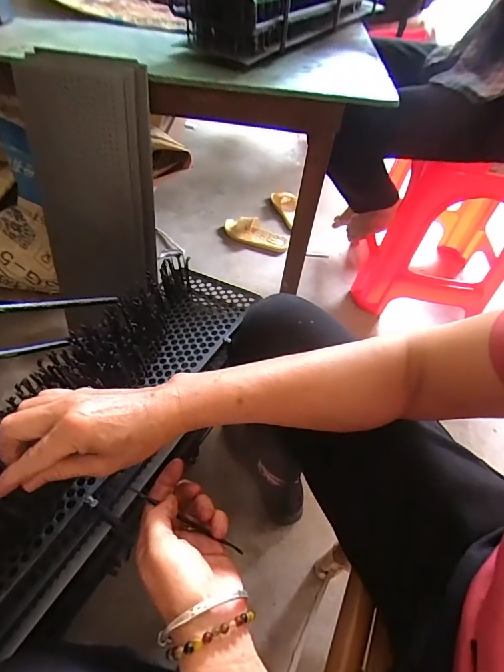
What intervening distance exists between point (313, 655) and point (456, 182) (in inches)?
37.49

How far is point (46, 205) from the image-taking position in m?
0.62

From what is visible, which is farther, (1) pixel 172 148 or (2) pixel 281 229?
(2) pixel 281 229

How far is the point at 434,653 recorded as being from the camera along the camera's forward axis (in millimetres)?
325

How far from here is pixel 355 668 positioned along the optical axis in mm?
412

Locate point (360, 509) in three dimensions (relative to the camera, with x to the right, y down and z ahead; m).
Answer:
(0.112, 0.178, 0.394)

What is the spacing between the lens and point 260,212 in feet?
4.89

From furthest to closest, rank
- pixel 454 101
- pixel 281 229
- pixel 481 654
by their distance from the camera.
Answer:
pixel 281 229 > pixel 454 101 > pixel 481 654

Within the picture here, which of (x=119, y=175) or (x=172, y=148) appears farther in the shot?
(x=172, y=148)

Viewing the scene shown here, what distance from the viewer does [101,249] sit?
66.5 centimetres

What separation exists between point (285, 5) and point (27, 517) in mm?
806

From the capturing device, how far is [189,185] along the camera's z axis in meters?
1.48

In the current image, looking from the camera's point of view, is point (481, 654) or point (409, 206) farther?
point (409, 206)

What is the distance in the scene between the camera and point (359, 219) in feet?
3.53

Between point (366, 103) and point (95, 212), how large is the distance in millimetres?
452

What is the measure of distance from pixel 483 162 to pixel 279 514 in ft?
2.70

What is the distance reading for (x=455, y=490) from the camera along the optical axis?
36.9cm

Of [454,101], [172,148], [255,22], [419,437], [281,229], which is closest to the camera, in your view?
[419,437]

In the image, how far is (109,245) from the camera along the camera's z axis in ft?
2.17

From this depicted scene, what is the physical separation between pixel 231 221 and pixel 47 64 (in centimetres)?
86.0

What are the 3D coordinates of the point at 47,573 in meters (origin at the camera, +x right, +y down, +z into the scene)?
(-0.180, 0.209, 0.336)

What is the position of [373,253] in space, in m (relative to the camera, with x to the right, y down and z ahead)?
(0.351, -0.239, 1.109)

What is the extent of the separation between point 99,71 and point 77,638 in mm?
885
